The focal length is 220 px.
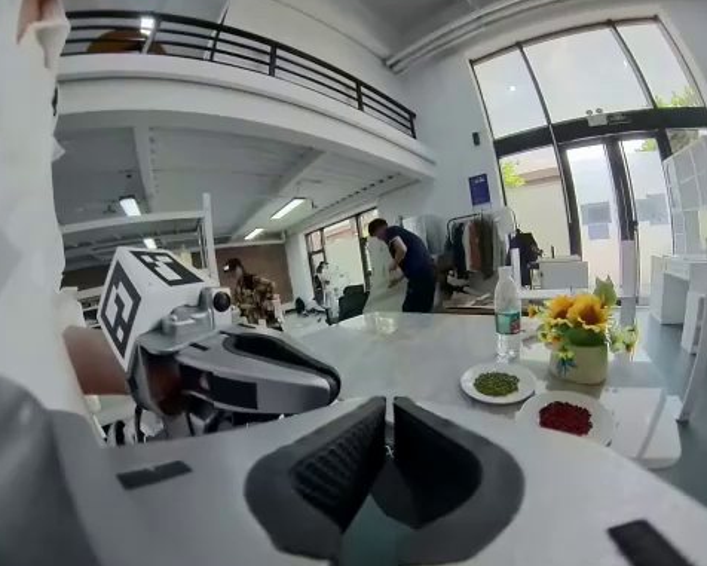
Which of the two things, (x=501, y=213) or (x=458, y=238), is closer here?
(x=501, y=213)

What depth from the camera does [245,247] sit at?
18.495 ft

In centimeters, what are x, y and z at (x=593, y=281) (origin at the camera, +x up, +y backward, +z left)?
(3.6, -215.0, -339.9)

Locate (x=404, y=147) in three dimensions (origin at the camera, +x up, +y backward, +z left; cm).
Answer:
(199.3, -295.2, -70.4)

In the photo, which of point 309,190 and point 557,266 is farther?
point 309,190

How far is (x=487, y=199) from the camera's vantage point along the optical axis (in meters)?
2.948

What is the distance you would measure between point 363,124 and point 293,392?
3032 millimetres

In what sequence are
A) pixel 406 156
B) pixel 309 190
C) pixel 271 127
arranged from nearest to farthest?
pixel 271 127 < pixel 406 156 < pixel 309 190

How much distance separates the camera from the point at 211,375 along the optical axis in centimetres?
11.7

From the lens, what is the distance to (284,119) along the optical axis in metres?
1.871

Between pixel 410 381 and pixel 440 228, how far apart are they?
140.25 inches

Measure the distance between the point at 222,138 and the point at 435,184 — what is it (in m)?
3.213

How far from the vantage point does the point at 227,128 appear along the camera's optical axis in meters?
1.702

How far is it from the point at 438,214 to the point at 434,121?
1728mm

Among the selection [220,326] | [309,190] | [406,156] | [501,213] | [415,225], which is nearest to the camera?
[220,326]

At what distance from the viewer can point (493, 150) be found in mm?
2770

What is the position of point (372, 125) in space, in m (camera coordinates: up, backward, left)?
(1.986, -2.501, -0.183)

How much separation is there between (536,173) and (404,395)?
12.725 feet

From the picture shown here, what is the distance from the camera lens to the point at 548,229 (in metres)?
2.550

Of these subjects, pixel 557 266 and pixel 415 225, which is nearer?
pixel 557 266

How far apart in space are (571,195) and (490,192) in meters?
1.226

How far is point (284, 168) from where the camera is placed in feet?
10.638

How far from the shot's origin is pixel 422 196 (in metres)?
3.748
